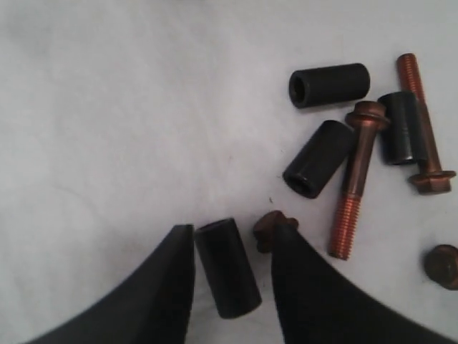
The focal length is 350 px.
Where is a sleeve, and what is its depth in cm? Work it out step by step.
Location: (227, 271)
Opposite edges: (212, 223), (243, 315)
Size in the image = √((243 − 212)² + (315 − 223)²) = 97 px
Physical size ≈ 3.5 cm
Depth = focal length × physical size / size in the image = 350 × 3.5 / 97 = 12.6 cm
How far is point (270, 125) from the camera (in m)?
0.162
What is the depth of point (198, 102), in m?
0.154
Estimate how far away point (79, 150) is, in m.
0.138
